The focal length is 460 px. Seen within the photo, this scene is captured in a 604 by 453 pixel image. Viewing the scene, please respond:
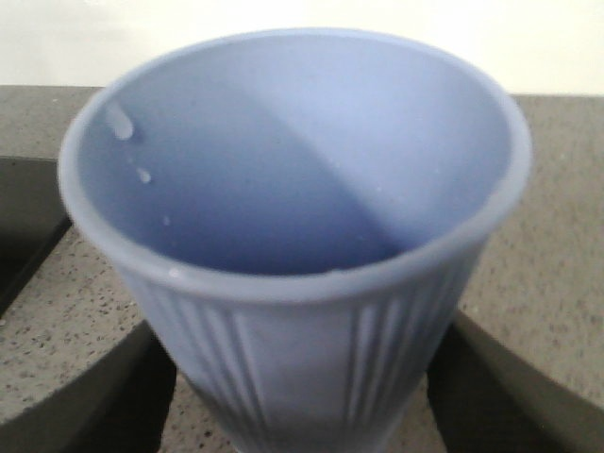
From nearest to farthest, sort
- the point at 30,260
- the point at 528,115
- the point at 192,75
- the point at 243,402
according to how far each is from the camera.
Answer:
the point at 243,402, the point at 192,75, the point at 30,260, the point at 528,115

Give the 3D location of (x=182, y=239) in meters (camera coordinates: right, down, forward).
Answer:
(-0.031, 0.006, 0.118)

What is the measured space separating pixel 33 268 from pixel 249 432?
214 millimetres

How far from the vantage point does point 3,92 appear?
0.422m

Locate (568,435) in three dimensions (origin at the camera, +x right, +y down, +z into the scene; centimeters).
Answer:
(3.5, 2.9, 6.2)

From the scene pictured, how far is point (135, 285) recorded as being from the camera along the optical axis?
0.072 meters

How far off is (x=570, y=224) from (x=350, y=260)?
0.158m

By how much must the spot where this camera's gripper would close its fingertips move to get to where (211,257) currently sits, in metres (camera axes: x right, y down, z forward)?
(-0.027, -0.020, 0.013)

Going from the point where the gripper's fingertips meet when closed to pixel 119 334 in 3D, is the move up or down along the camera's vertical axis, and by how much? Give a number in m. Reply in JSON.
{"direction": "down", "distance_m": 0.026}

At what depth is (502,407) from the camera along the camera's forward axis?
73 millimetres

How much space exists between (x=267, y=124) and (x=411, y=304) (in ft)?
0.241

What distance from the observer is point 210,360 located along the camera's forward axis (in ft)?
0.262

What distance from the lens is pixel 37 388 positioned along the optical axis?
0.211m

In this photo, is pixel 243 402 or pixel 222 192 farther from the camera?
pixel 222 192

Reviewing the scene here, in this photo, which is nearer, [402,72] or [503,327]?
[402,72]

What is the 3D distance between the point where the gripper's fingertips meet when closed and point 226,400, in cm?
3.4

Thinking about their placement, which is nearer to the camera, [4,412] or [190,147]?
[190,147]

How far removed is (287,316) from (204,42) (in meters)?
0.075

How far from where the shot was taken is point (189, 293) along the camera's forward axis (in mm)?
63

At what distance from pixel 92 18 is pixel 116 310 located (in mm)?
250

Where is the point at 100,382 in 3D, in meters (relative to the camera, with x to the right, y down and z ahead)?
(-0.036, 0.030, 0.083)

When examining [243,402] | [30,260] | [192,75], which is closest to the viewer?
[243,402]

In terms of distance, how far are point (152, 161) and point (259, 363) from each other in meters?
0.054

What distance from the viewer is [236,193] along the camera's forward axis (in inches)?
5.14

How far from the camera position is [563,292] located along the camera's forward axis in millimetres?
217

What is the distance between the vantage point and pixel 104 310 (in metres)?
0.239

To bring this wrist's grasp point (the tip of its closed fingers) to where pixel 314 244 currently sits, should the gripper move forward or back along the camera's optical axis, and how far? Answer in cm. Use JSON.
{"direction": "forward", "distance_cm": 3.4}
